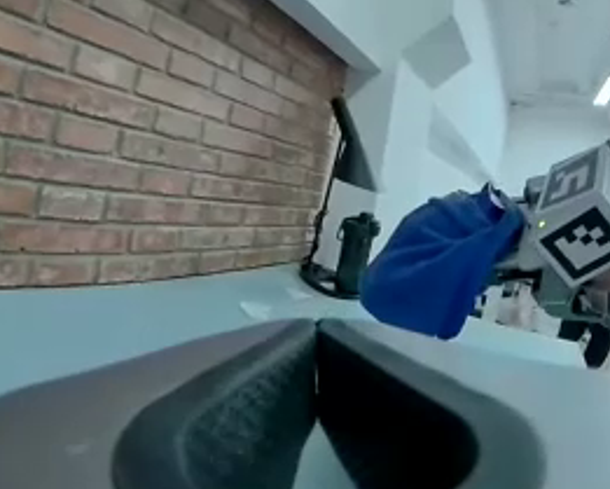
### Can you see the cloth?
Yes

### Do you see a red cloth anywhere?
No

